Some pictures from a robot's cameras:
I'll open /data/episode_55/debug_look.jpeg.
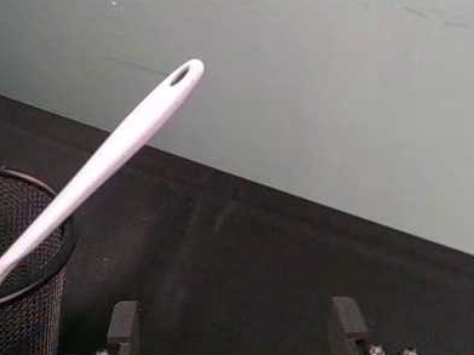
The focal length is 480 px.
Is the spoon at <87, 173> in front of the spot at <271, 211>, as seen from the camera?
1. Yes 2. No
1.
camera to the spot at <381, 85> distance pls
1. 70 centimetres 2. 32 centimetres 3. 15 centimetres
1.
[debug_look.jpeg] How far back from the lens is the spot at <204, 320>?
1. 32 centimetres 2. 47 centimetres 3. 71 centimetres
1.
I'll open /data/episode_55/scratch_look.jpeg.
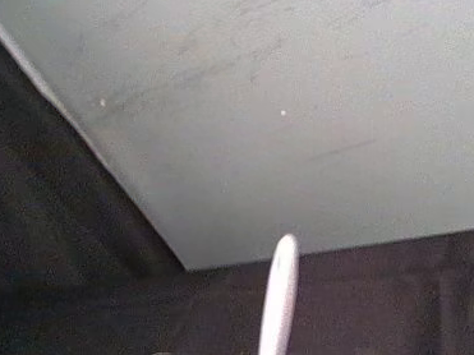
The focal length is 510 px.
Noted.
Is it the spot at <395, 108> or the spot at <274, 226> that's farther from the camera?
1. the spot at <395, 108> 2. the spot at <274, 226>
2.
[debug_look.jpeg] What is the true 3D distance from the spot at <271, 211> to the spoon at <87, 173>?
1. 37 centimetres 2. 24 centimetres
2.
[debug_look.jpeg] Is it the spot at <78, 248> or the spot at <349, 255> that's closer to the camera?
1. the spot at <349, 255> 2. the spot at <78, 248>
2.
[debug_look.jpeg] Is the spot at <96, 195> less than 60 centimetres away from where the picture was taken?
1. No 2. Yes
2.
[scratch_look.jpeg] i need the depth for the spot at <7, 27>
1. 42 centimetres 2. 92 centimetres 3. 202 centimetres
2.
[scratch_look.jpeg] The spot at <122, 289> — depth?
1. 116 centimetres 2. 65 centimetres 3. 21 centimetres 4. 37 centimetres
2.
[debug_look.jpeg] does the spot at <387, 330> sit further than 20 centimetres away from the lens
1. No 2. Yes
2.
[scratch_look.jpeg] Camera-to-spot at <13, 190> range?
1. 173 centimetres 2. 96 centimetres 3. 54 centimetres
2.
